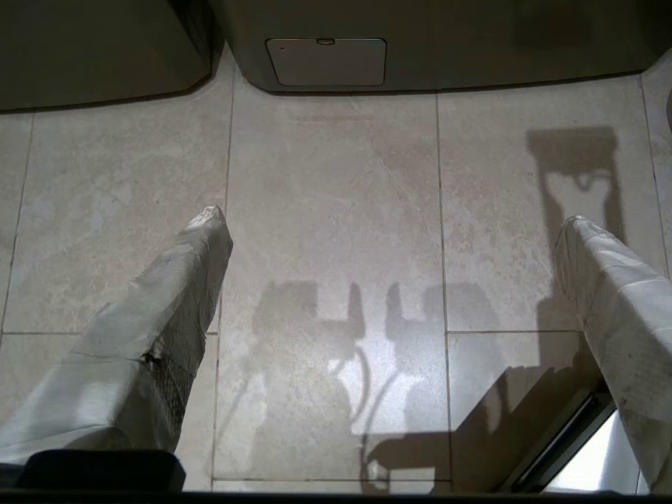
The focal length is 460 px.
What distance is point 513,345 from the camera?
25.02 inches

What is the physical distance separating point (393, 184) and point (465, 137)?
0.14 meters

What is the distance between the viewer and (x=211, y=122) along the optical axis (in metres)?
0.73

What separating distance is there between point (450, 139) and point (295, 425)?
48.9 centimetres

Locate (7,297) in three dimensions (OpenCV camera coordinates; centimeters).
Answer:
(-49.6, 6.8, 69.3)

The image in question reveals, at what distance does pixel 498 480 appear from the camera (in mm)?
601

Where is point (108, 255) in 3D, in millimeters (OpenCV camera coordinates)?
(-343, 5, 693)

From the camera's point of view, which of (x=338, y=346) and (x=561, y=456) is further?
(x=338, y=346)

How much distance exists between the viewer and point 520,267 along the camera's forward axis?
658mm

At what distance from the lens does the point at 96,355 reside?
0.08m

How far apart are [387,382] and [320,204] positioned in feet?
0.93

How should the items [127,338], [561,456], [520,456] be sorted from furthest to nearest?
1. [520,456]
2. [561,456]
3. [127,338]

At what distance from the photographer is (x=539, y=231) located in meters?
0.67

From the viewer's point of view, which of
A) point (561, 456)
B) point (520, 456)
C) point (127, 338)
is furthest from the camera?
point (520, 456)

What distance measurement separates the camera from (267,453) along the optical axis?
0.62 metres

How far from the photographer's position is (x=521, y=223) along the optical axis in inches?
26.40

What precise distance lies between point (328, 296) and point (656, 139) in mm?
565

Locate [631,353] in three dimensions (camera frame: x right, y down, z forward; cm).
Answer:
(6.0, 2.1, 8.8)

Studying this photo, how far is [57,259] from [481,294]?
64.1 centimetres

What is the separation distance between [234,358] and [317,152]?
0.34 meters

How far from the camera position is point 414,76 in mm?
669

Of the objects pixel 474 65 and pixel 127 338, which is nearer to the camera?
pixel 127 338

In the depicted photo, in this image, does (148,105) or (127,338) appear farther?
(148,105)
